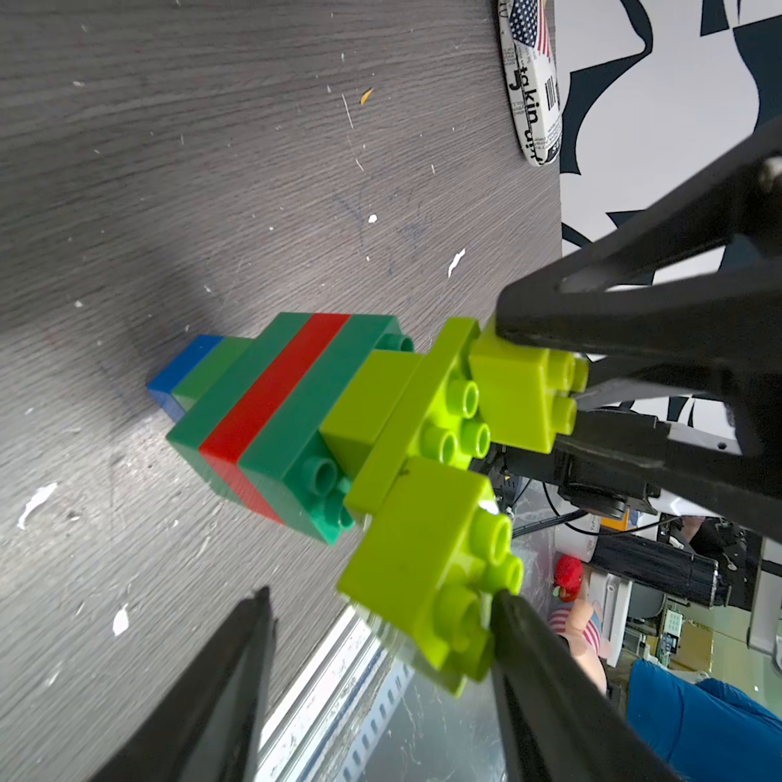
planar gripper move to the printed disc (cm; use signs: + is right and up) ... [13.7, 13.0]
tool tip to the printed disc along axis (cm) ... 38.3
